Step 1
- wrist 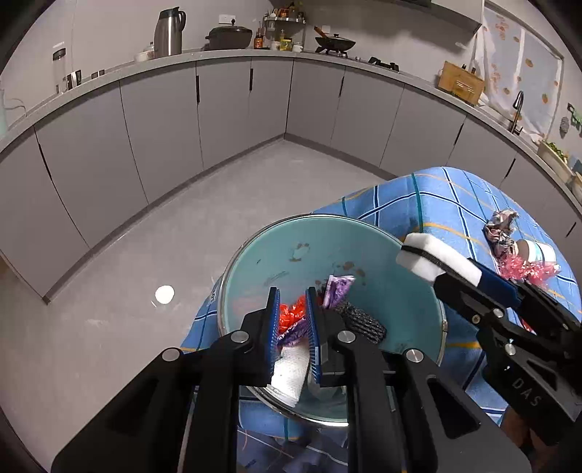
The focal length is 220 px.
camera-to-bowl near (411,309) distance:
22.8 cm.
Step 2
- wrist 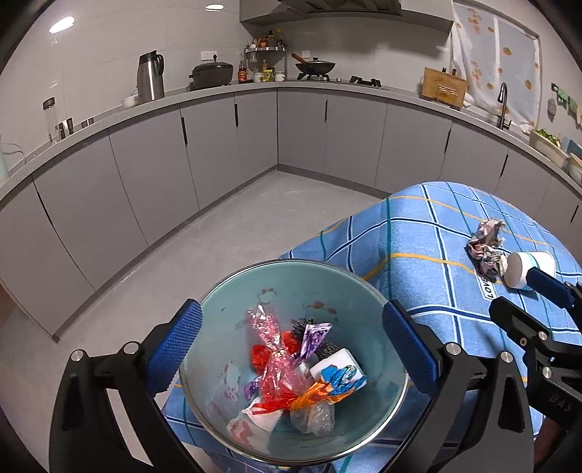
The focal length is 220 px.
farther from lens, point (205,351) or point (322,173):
Point (322,173).
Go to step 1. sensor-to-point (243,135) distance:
135.0 cm.
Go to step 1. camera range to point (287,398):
23.3 cm.
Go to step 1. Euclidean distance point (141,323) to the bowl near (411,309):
88.6 cm.
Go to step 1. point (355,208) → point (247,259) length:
27.8 cm.
